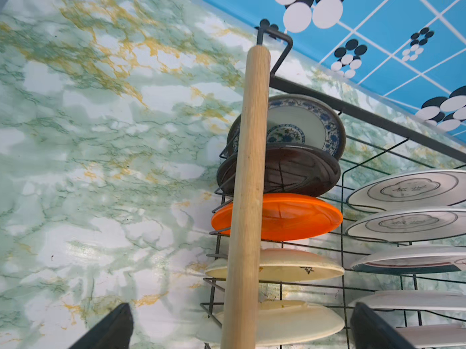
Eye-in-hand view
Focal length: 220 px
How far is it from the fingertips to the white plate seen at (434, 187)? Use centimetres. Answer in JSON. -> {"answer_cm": 39.1}
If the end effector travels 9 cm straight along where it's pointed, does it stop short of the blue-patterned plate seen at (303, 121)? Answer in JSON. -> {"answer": true}
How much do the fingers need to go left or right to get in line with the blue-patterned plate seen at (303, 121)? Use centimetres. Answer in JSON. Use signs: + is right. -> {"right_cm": 7.9}
